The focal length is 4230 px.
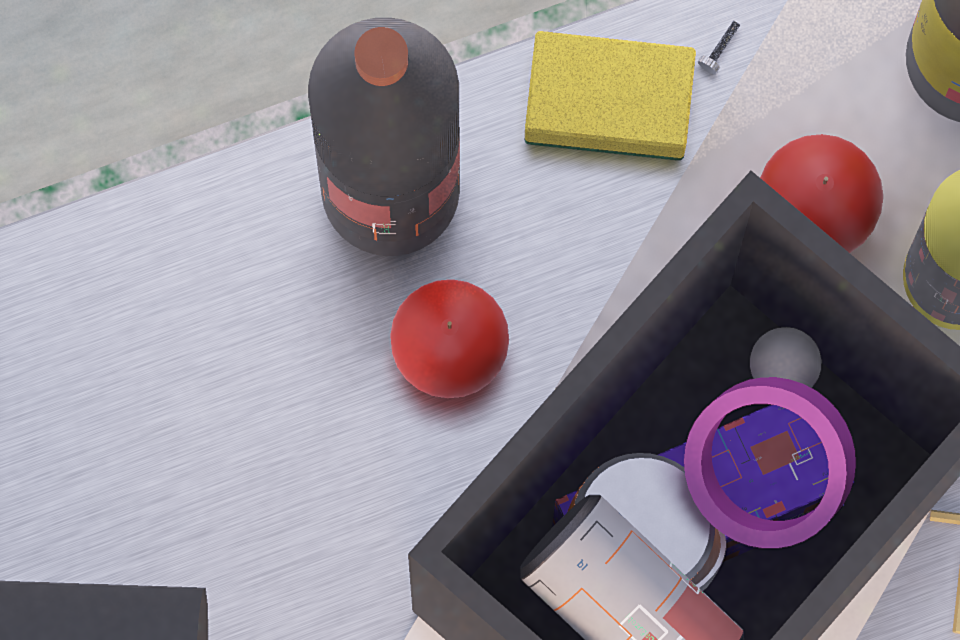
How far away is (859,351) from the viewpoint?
255.4 centimetres

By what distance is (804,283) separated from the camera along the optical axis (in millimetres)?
2517

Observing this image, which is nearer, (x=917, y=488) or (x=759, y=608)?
(x=917, y=488)

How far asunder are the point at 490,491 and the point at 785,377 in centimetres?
21.8

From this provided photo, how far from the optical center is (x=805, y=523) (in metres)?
2.441

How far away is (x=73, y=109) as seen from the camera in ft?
10.944

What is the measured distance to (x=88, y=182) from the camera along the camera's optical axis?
3518mm

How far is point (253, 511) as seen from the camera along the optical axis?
2634 mm

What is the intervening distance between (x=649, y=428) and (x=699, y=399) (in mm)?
36

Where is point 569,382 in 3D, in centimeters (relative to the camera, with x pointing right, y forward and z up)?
(5.1, 242.5, -3.6)

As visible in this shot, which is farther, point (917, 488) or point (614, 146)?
point (614, 146)

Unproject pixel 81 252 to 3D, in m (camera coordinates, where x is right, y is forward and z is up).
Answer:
(-0.251, 2.669, 0.043)

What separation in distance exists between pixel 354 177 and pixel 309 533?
26.1 centimetres

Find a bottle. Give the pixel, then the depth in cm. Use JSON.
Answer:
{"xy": [386, 135], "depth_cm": 242.4}

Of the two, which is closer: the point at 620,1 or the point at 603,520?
the point at 603,520

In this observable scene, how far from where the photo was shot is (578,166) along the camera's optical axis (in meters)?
2.682

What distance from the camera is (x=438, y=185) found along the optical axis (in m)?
2.544

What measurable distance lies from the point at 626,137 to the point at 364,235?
177mm
